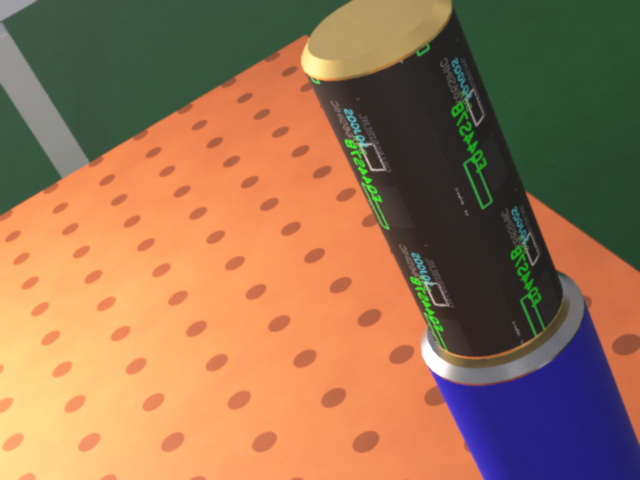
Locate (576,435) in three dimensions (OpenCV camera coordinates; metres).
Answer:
(0.098, 0.075, 0.455)

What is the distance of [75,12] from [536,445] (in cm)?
392.8

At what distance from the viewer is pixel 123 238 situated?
1.163 meters

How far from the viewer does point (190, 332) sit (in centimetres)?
98.7

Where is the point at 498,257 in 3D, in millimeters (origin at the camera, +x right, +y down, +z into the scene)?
(62, 6, 413)

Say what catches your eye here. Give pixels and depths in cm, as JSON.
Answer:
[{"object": "can", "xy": [436, 171], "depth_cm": 39.0}]

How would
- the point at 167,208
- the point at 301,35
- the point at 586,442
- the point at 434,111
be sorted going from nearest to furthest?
the point at 434,111 → the point at 586,442 → the point at 167,208 → the point at 301,35

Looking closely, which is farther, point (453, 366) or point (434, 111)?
point (453, 366)

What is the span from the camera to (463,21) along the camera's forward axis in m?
2.880

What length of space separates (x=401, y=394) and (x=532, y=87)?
70.15 inches

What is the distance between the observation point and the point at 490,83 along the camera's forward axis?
8.503ft

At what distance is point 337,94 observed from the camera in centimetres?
38.0

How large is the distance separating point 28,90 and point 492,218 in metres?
2.374

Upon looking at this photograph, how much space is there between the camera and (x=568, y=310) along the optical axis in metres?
0.445

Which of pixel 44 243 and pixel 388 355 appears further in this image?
pixel 44 243

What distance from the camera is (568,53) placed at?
2556 mm

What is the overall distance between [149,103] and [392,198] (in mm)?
2934

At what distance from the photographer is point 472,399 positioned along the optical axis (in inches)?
17.63
